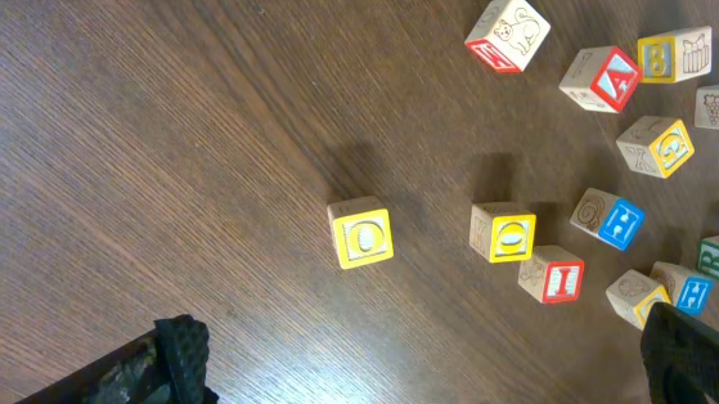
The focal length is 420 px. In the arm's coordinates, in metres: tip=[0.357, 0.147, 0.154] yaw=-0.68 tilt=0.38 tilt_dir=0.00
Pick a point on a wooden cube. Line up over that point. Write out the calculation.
Wooden cube: pixel (509, 30)
Going straight down, the gripper lands at: (328, 188)
Gap right in the picture ≈ 0.098 m
Gap up in the picture ≈ 0.089 m
Picture right, in the arm's axes = (cos(yaw), sin(yaw)) = (cos(-0.68), sin(-0.68)) = (0.778, -0.629)
Picture up, in the arm's axes = (-sin(yaw), cos(yaw)) = (0.629, 0.778)
Move = gap right * picture right + gap up * picture up = 0.098 * (0.778, -0.629) + 0.089 * (0.629, 0.778) = (0.132, 0.008) m
New position = tip + move = (0.357, 0.147) + (0.132, 0.008) = (0.489, 0.155) m
Distance to move = sqrt(0.132^2 + 0.008^2) = 0.132 m
Lined up already (within 0.02 m)? 0.132 >= 0.02, so no
